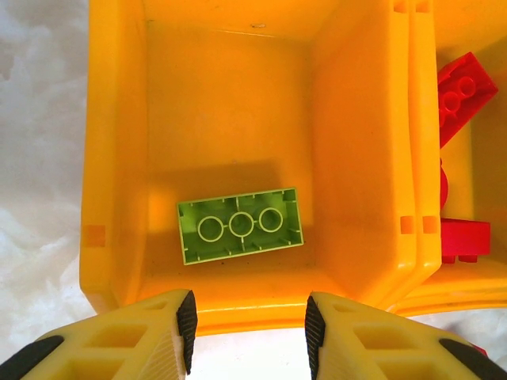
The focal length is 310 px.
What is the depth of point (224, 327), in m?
0.144
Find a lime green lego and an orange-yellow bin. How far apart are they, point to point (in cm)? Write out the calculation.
Lime green lego: pixel (226, 227), depth ≈ 16.4 cm
Orange-yellow bin: pixel (219, 98), depth ≈ 18.5 cm
Difference across the image ≈ 7.4 cm
Depth difference = 18.5 - 16.4 = 2.1 cm
Total distance = √(difference across the image² + depth difference²) = √(7.4² + 2.1²) = 7.7 cm
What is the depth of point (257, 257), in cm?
18.3
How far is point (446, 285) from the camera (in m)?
0.162
